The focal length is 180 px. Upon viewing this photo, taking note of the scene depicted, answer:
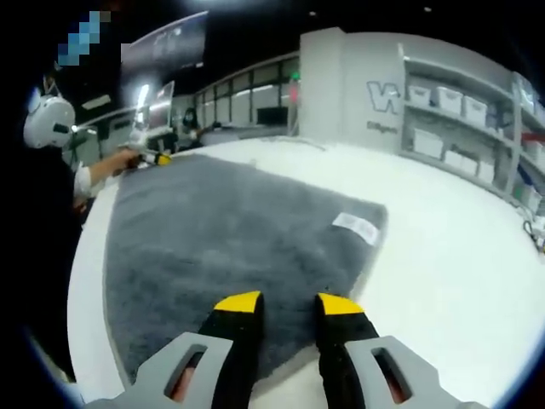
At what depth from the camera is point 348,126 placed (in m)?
2.460

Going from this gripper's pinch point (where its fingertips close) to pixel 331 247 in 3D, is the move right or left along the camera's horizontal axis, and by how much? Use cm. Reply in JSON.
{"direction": "right", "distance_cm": 3.3}

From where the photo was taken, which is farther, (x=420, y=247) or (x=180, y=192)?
(x=180, y=192)

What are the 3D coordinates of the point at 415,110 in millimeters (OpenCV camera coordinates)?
(1772, -1381, 1665)

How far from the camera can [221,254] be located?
0.157 meters

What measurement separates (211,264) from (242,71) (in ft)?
17.511

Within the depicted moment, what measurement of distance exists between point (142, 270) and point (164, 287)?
0.040 m

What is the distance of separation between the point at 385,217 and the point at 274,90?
4416 millimetres

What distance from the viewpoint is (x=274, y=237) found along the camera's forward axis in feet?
0.586

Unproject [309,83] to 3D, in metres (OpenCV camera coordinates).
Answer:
(0.415, -2.097, 2.385)

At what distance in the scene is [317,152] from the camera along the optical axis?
0.646 m

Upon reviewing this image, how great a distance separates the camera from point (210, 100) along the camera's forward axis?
197.95 inches

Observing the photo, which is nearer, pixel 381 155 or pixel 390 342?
pixel 390 342

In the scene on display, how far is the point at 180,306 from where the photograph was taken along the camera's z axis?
0.103 meters

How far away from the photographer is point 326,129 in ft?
8.496

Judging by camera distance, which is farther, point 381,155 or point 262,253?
point 381,155

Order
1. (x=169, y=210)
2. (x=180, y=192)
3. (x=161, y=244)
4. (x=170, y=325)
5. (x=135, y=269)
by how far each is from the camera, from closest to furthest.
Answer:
(x=170, y=325)
(x=135, y=269)
(x=161, y=244)
(x=169, y=210)
(x=180, y=192)

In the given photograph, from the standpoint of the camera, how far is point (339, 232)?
7.19 inches

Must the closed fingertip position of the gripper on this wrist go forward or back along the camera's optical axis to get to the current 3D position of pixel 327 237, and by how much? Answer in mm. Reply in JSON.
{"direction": "forward", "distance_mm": 48}

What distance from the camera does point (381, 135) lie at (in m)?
2.184

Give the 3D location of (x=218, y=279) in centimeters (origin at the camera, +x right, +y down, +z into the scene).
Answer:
(-5.2, 5.3, 12.9)

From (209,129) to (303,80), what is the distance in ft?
5.843

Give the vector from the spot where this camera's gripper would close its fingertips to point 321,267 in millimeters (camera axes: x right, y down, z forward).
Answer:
(19, -10, 13)

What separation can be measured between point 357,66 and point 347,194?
2.904 metres

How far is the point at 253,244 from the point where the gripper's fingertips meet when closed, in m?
0.062

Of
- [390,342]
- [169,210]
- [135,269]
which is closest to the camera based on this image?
[390,342]

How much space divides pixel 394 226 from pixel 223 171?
0.356 metres
